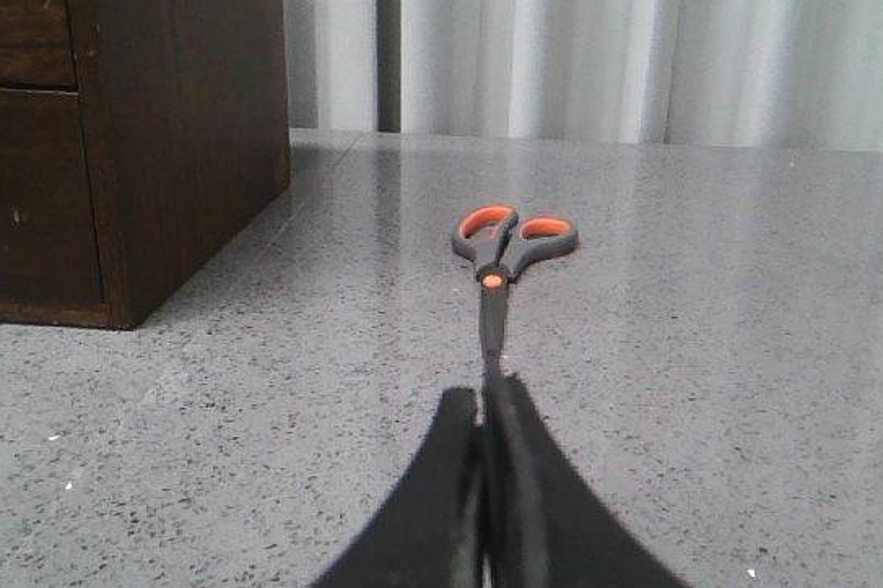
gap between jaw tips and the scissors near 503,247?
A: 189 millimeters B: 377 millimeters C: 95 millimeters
B
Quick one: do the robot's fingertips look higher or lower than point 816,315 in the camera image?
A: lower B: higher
A
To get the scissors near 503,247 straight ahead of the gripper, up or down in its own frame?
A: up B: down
B
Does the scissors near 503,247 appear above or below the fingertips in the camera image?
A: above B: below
A
